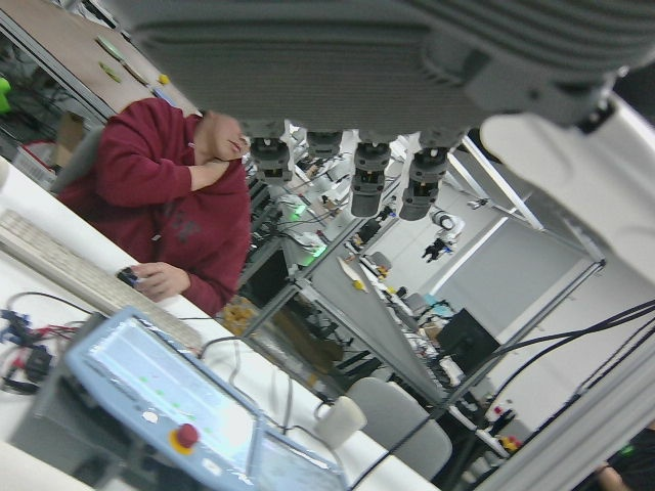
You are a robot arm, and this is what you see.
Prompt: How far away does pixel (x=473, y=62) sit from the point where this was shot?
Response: 7.2 cm

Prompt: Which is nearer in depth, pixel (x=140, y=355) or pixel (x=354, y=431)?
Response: Pixel (x=140, y=355)

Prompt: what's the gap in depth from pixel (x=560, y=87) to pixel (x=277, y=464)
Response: 62.3 cm

